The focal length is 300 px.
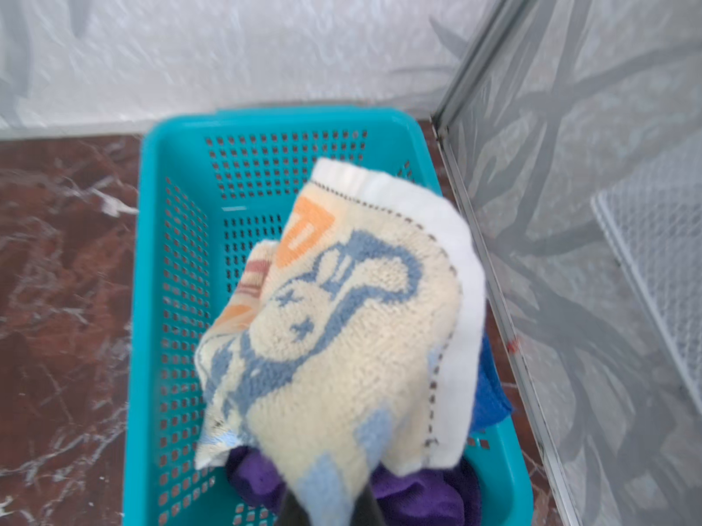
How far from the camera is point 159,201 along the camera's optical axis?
238mm

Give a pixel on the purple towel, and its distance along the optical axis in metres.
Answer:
(416, 496), 0.202 metres

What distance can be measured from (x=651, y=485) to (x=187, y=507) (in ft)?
1.345

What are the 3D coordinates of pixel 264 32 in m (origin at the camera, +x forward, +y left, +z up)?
(0.338, 0.102, 0.251)

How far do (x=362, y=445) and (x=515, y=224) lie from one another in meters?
0.417

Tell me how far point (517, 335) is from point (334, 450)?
0.437m

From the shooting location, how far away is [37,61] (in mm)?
302

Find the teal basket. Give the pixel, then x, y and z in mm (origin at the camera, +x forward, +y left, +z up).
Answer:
(169, 150), at (262, 169, 98)

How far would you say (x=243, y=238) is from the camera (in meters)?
0.344

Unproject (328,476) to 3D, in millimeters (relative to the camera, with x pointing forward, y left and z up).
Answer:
(63, 5, -43)

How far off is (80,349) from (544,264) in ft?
1.715

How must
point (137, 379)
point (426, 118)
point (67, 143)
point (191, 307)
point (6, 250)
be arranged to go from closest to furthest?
point (137, 379) < point (191, 307) < point (6, 250) < point (67, 143) < point (426, 118)

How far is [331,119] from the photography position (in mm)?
298

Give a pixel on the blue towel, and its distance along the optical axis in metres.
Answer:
(488, 391), 0.210 metres

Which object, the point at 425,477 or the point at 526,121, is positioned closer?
the point at 425,477

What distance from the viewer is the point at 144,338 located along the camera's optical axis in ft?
0.642

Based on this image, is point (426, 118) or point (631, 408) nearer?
point (631, 408)

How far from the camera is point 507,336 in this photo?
0.431 metres

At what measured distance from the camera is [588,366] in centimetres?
34.6

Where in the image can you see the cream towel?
[338, 328]

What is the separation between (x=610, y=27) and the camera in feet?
0.941
